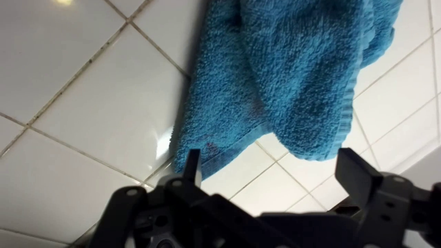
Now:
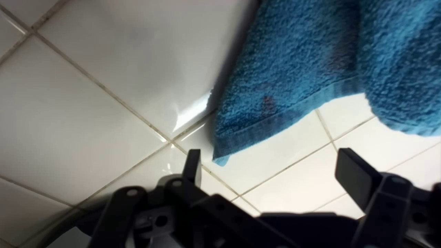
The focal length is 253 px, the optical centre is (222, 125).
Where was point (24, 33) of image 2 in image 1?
[23, 128]
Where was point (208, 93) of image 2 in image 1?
[166, 144]
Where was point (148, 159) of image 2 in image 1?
hidden
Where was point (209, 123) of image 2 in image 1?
[171, 165]
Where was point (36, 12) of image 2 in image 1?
[30, 114]
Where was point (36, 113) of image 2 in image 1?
[34, 179]
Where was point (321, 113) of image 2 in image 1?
[260, 144]
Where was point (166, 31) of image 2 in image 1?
[126, 110]
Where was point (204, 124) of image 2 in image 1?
[166, 166]
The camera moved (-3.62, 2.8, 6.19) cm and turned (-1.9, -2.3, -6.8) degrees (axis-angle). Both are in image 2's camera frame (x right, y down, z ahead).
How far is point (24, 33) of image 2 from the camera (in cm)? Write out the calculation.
Match in image 1: (23, 128)
Lens distortion: small
Corrected for the turn = (23, 128) rotated by (1.9, 2.3, 6.8) degrees = (40, 97)
Parallax in y = 97 − 33 = 64 px
Pixels from centre = 97 − 125 = -28 px
Depth = (focal length × move down − pixels from centre × move ahead) / parallax = (253 × 2.8 − (-28) × 6.19) / 64 = (708.4 − (-173.32)) / 64 = 881.72 / 64 = 13.8 cm
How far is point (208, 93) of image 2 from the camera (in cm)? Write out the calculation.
Match in image 1: (166, 144)
Lens distortion: small
Corrected for the turn = (166, 144) rotated by (1.9, 2.3, 6.8) degrees = (175, 129)
Parallax in y = 129 − 93 = 36 px
Pixels from centre = 129 − 125 = 4 px
Depth = (focal length × move down − pixels from centre × move ahead) / parallax = (253 × 2.8 − 4 × 6.19) / 36 = (708.4 − 24.76) / 36 = 683.64 / 36 = 19.0 cm
